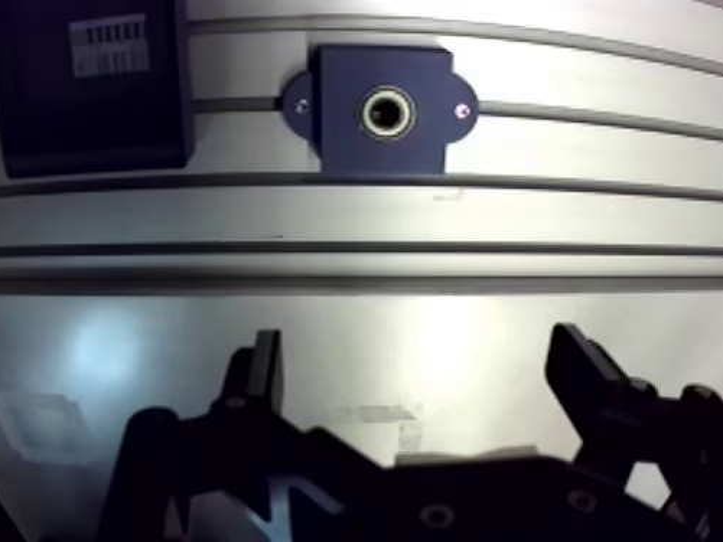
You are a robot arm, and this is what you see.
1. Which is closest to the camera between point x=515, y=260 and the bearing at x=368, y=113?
the bearing at x=368, y=113
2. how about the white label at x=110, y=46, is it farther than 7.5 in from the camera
yes
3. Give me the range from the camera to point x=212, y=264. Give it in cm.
approximately 37.9 cm
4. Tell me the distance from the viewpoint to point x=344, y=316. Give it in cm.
approximately 39.4 cm
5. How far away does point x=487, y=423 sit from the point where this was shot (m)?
approximately 0.462 m
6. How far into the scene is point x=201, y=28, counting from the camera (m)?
approximately 0.300 m
